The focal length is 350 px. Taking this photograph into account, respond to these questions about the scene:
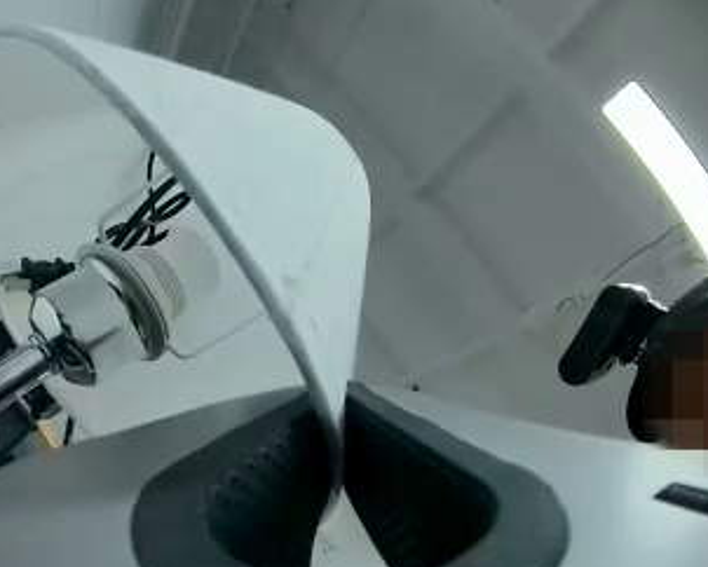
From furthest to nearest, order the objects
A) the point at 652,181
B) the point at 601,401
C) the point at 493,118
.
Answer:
the point at 601,401
the point at 493,118
the point at 652,181

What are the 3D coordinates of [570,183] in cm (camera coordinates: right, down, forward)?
(155.9, -65.2, 225.5)

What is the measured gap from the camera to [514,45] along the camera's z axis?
197.3 centimetres

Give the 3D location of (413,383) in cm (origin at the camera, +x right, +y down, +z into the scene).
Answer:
(65.8, 111.1, 396.2)

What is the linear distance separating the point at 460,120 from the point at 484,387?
8.265ft

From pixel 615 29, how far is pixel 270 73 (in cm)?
323.6

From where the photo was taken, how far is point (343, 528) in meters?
3.79

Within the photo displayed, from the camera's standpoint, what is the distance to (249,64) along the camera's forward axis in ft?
11.27

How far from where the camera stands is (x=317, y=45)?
2.91 meters

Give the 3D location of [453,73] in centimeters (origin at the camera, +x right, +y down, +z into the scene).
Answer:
(79.7, -158.4, 236.6)

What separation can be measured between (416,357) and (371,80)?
280.3 centimetres

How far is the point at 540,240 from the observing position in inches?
101.91

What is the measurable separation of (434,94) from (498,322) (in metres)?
2.03

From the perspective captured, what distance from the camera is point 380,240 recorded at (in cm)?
346.2

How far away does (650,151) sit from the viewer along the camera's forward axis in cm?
119.8

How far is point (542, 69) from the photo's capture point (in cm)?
195.4

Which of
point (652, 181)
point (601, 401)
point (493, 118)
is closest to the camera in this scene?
point (652, 181)

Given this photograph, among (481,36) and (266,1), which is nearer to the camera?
(481,36)

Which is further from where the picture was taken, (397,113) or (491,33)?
(397,113)

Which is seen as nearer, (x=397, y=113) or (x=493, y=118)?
(x=493, y=118)

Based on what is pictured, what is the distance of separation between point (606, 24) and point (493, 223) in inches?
65.63

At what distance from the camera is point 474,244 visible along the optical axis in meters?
2.94

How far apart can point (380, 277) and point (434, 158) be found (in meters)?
1.36
